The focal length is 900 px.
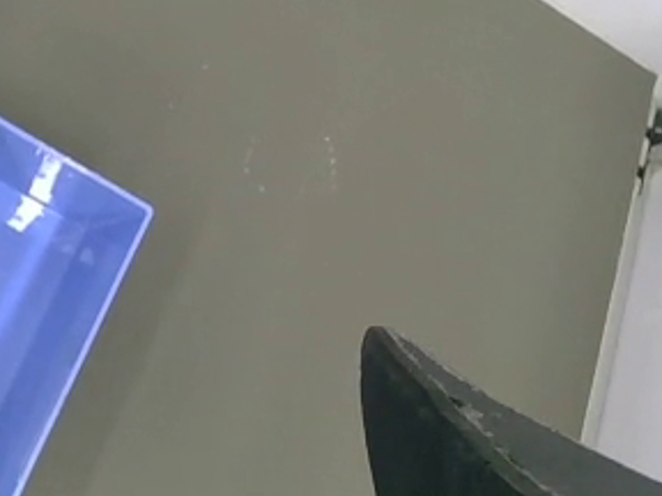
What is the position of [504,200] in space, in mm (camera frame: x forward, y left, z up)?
(547, -99, 28)

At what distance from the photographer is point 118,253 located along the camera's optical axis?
1.166ft

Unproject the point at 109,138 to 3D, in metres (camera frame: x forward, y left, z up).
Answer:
(0.421, 0.106, 0.052)

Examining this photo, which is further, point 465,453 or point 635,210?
point 635,210

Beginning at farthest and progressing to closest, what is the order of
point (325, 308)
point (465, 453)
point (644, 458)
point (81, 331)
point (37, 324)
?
point (644, 458) > point (325, 308) > point (37, 324) > point (81, 331) > point (465, 453)

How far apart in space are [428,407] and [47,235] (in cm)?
31.9

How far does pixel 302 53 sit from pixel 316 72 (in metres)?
0.012

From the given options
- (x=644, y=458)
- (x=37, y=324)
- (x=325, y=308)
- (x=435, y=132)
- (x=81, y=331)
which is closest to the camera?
(x=81, y=331)

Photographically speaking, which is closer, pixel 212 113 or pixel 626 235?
pixel 212 113

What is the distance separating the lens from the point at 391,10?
519 mm

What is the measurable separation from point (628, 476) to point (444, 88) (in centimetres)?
45.5

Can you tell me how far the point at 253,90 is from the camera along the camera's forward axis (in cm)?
46.5

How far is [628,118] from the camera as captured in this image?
24.03 inches

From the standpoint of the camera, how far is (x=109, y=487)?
0.403m

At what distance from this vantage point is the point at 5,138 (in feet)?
1.094

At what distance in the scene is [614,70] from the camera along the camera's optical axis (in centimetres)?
60.9

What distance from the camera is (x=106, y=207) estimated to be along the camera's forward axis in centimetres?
36.5

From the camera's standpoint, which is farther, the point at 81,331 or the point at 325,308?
the point at 325,308

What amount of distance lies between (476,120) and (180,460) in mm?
262

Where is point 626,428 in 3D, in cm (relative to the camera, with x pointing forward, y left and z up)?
(60.7, -18.4, -11.4)

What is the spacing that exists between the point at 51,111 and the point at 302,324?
165 millimetres

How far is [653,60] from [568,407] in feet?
0.763

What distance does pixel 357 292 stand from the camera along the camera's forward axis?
0.486 meters
